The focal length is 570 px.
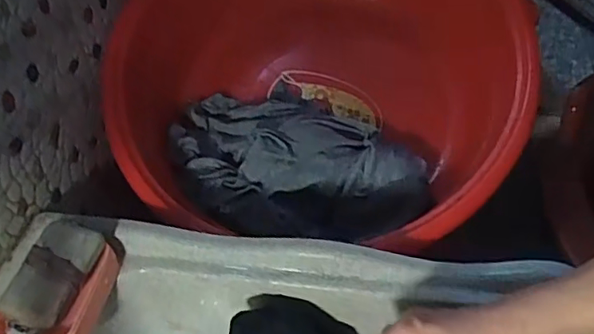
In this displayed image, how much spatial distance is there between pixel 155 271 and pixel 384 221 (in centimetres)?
28.2

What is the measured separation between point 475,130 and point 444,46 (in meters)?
0.196

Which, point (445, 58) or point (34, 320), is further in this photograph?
point (445, 58)

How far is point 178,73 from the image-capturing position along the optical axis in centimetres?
106.2

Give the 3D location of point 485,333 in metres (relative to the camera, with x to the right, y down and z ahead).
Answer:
(0.138, 0.122, 0.420)

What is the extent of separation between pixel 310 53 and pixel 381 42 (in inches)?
4.83

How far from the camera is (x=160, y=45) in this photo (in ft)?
3.453

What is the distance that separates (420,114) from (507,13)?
9.66 inches

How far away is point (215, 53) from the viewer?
103.5 cm

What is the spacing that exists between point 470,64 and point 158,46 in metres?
0.555

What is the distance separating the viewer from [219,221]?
72.7 centimetres

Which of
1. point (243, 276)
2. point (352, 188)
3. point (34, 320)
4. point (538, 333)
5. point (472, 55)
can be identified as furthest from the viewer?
point (472, 55)

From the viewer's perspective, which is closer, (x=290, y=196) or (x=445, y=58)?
(x=290, y=196)

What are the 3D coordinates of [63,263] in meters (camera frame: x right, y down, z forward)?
(-0.225, 0.093, 0.551)

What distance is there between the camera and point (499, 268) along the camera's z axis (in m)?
0.543

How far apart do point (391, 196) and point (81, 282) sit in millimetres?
366

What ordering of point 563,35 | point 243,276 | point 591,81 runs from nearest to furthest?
point 243,276, point 591,81, point 563,35

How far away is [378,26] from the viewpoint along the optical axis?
88.3 centimetres

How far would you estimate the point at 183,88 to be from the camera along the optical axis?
1.082 meters

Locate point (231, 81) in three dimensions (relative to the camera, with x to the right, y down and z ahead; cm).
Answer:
(-12.4, -16.0, 107.3)

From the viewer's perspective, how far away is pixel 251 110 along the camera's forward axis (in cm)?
82.5

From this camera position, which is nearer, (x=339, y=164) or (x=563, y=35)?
(x=339, y=164)

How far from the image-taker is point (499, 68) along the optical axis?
88.8 cm
